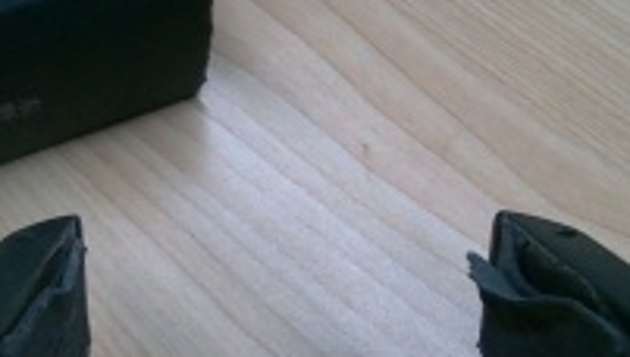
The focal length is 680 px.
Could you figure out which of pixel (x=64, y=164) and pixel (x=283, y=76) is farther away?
pixel (x=283, y=76)
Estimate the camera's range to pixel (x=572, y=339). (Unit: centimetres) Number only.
7.8
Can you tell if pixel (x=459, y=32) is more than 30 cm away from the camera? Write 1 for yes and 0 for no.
0
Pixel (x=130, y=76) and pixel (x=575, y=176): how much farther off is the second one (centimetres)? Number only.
2.6
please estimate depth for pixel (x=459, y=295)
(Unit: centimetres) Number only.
13.5
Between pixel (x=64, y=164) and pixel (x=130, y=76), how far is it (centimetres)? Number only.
2.4
